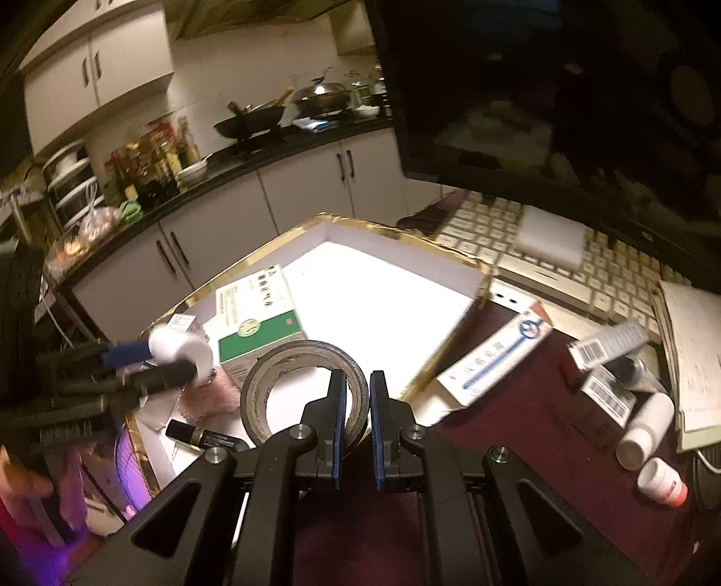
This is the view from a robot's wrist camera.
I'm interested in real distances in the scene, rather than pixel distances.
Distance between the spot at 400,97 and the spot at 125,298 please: Best guess: 941 mm.
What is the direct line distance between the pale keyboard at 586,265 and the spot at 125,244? It's about 1048 mm.
